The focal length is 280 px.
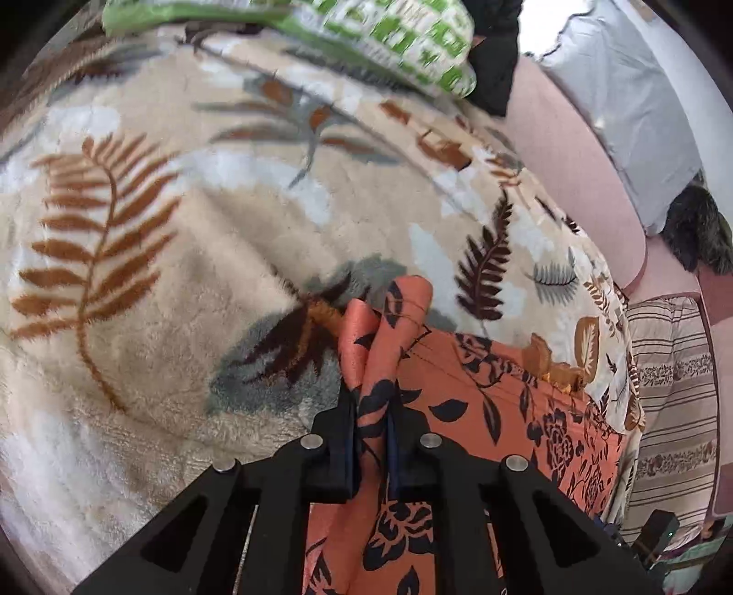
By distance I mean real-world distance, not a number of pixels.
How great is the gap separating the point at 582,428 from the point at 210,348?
0.34 m

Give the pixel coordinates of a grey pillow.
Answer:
(642, 105)

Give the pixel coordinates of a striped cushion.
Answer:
(674, 389)

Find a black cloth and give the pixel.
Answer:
(495, 63)

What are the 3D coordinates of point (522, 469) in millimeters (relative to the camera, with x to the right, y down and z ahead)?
(44, 43, 61)

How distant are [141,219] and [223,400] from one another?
3.96 inches

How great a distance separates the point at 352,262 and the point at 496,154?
0.36m

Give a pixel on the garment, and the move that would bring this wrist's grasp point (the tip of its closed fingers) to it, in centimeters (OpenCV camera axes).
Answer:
[380,347], offset (0.6, -2.3, -2.6)

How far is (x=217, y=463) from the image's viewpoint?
0.06 meters

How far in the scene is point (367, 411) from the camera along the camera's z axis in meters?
0.09

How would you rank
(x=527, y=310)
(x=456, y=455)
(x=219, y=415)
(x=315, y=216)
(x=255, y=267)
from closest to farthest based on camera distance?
(x=456, y=455), (x=219, y=415), (x=255, y=267), (x=315, y=216), (x=527, y=310)

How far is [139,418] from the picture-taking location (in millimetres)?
77

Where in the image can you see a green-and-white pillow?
(376, 41)

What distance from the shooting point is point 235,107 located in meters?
0.15

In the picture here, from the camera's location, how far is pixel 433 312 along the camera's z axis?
0.19 meters

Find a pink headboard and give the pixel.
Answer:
(572, 174)

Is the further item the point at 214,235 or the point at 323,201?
the point at 323,201

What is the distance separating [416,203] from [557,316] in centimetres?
24.1

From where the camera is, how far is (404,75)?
0.24 metres

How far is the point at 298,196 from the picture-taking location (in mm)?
156

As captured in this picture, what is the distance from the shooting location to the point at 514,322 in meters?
0.24

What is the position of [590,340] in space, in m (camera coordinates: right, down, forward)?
(0.381, 0.043, 0.361)

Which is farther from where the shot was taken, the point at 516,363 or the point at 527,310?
the point at 527,310
